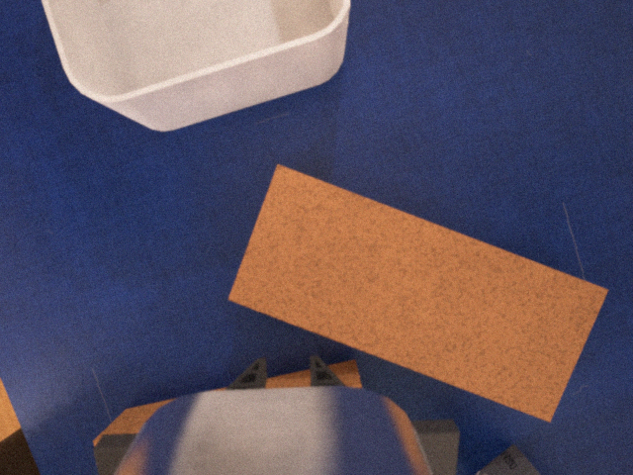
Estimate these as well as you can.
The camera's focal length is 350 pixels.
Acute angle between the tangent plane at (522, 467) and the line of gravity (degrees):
0°
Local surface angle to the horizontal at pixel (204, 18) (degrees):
0°
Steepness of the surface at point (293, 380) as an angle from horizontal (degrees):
90°
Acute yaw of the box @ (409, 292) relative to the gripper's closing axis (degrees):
22°
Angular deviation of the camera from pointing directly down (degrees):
4°
